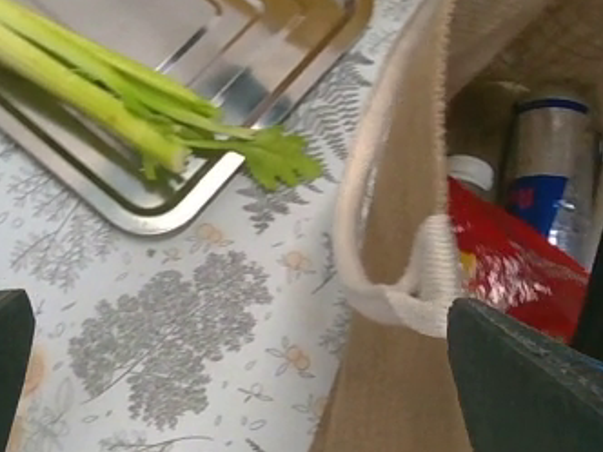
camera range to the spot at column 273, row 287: 454 mm.
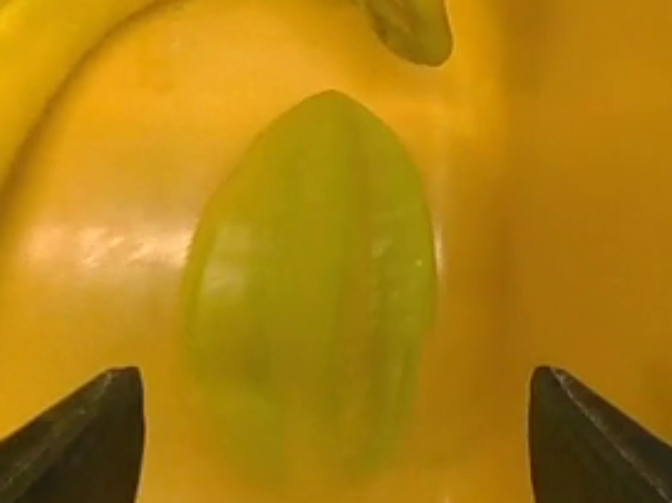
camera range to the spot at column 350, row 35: 266 mm.
